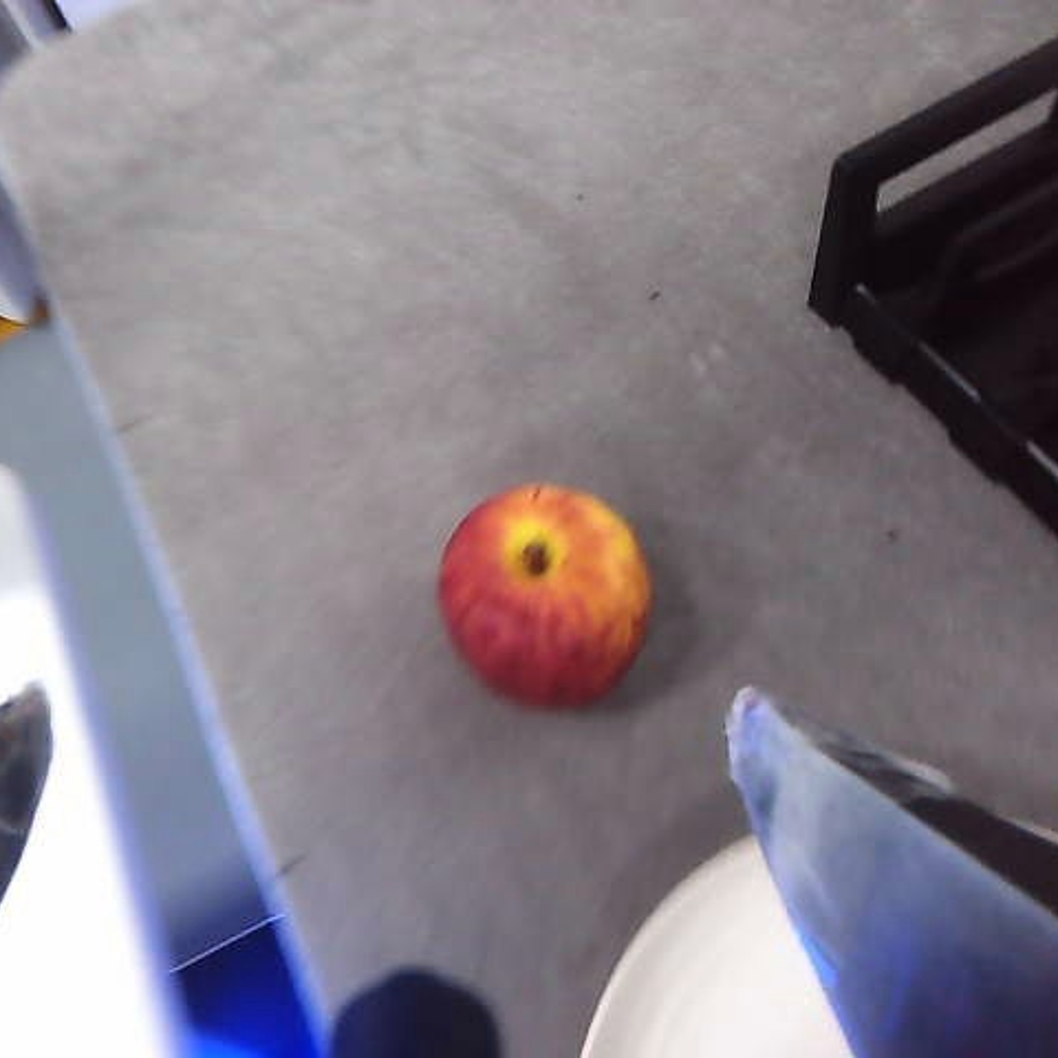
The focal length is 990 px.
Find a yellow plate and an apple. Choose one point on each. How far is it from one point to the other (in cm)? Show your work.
Yellow plate: pixel (691, 979), depth: about 30.3 cm
Apple: pixel (547, 591), depth: about 31.2 cm
Offset across the image: about 12.4 cm
Depth offset = 31.2 - 30.3 = 0.9 cm
Distance = sqrt(offset across the image^2 + depth offset^2) = sqrt(12.4^2 + 0.9^2) = 12.4 cm
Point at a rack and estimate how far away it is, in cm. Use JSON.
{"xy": [977, 331], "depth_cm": 37.7}
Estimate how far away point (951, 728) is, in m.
0.328
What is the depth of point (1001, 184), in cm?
37.7
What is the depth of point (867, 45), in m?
0.482
